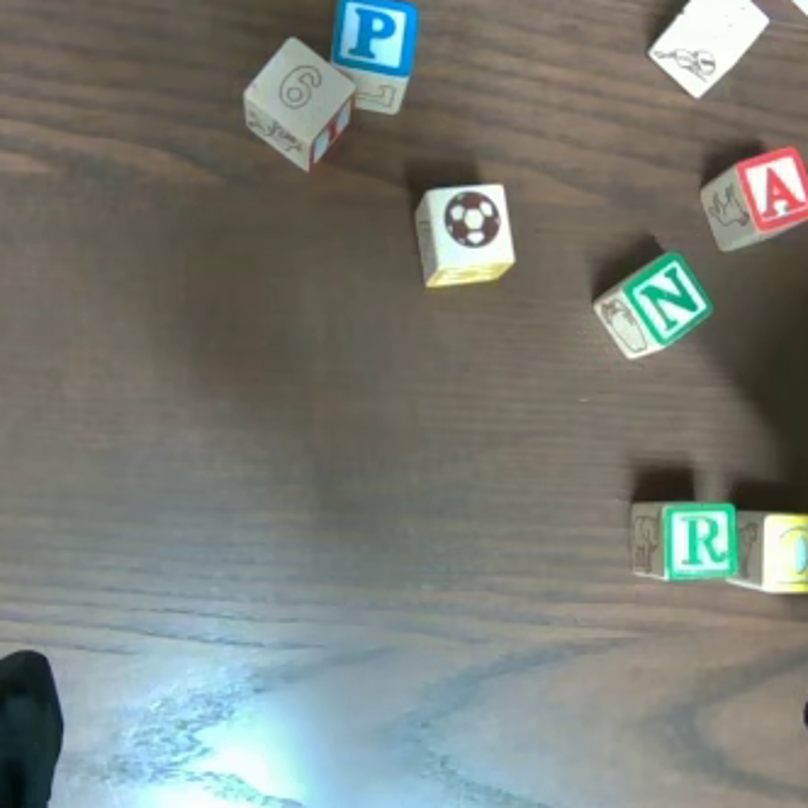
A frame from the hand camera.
**Question:** Grasp planning: width of the green-lettered cube at pixel <651, 310> in centimetres?
**Answer:** 4.0

**Question:** Tell me the distance from the viewpoint to the green-lettered cube at pixel <651, 310>. Report lengths in centimetres.
**Answer:** 30.5

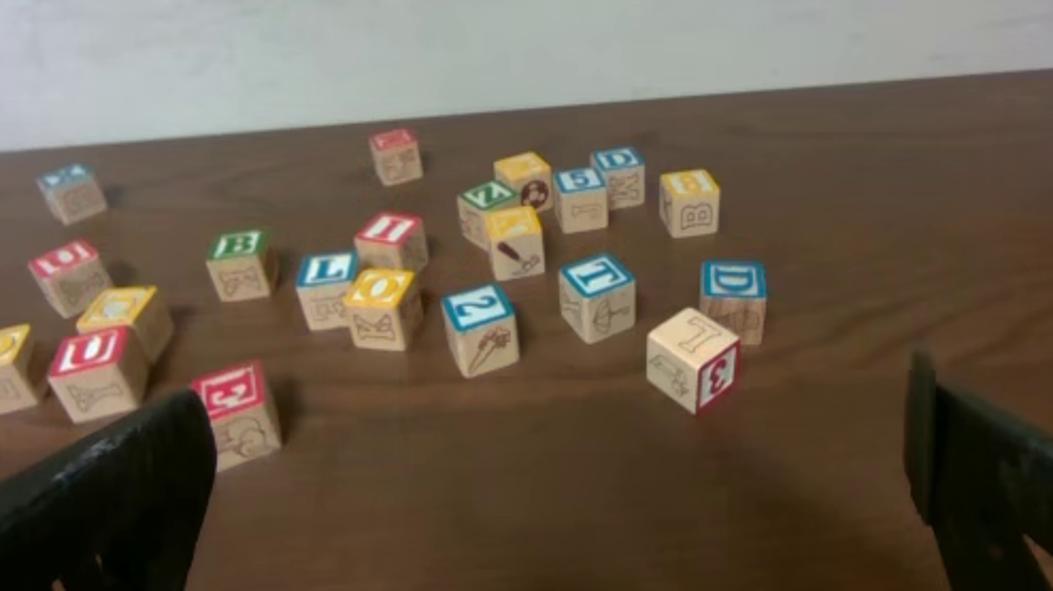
**Question:** Grasp planning: width of the blue-faced cube at pixel <596, 283> in centimetres?
**Answer:** 4.1

**Question:** Tell me the distance from the viewpoint to the blue-faced cube at pixel <596, 283>. Report lengths in centimetres.
**Answer:** 34.8

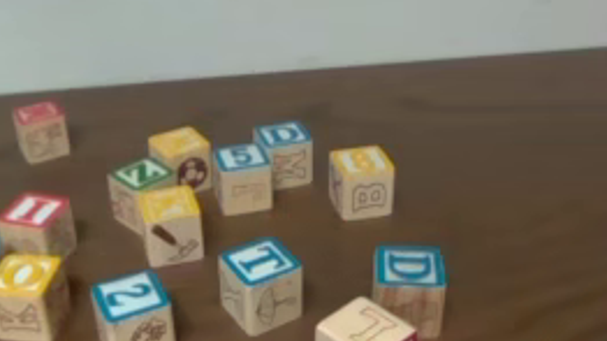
**Question:** Tell me the distance from the viewpoint to the blue-faced cube at pixel <260, 281>. Report lengths in centimetres.
**Answer:** 34.1

